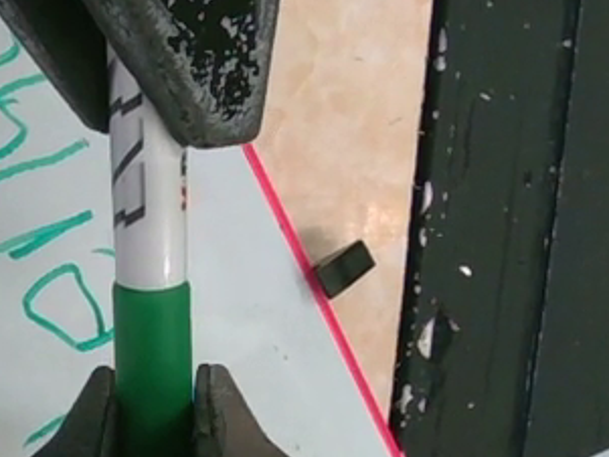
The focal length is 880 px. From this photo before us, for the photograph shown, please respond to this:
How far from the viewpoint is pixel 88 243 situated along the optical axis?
27.0cm

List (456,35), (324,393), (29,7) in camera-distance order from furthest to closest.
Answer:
(456,35)
(324,393)
(29,7)

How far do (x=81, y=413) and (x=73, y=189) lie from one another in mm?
164

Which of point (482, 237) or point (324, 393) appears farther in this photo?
point (482, 237)

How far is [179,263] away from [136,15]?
0.116 feet

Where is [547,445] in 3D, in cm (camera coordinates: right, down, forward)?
(11.3, 10.4, 43.4)

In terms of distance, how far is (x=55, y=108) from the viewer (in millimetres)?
273

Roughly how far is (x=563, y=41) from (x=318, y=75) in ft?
0.37

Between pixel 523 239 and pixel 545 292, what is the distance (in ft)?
0.09

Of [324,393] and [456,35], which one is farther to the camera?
[456,35]

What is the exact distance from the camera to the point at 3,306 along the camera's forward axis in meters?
0.24

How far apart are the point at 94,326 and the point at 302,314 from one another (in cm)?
11.0

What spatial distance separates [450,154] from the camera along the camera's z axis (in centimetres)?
40.6

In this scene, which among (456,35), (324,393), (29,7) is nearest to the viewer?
(29,7)

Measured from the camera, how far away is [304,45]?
38.3 cm

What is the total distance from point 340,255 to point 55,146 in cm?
13.5

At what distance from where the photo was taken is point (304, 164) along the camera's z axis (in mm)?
389

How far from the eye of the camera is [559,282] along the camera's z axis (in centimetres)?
42.6

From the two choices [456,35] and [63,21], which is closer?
[63,21]

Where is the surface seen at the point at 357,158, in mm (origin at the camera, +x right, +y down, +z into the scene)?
(21, -30, 395)

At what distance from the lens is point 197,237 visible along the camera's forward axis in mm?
313

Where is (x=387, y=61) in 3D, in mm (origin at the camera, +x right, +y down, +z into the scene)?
(34, -72, 395)

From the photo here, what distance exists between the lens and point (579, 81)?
41.7 centimetres
